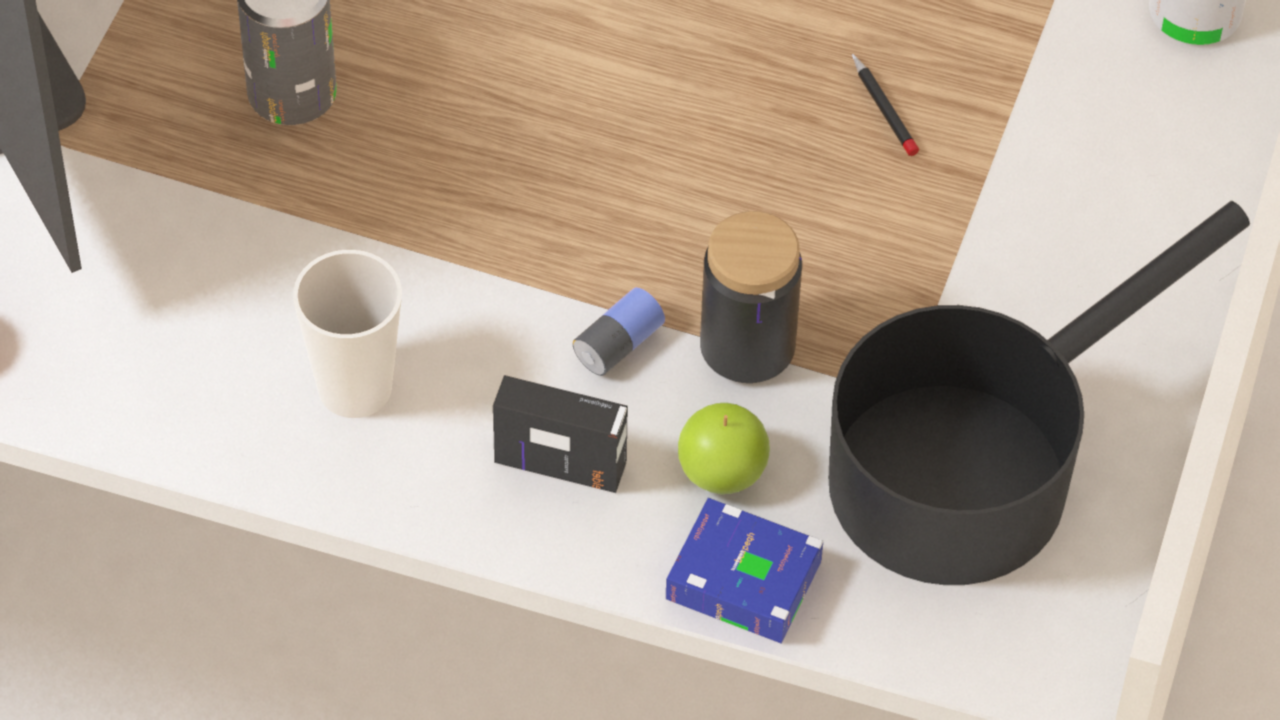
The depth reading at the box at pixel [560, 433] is 269 centimeters.
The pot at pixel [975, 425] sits 276 centimeters from the camera.
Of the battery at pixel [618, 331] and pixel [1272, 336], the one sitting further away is pixel [1272, 336].
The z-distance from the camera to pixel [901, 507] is 262 centimeters.
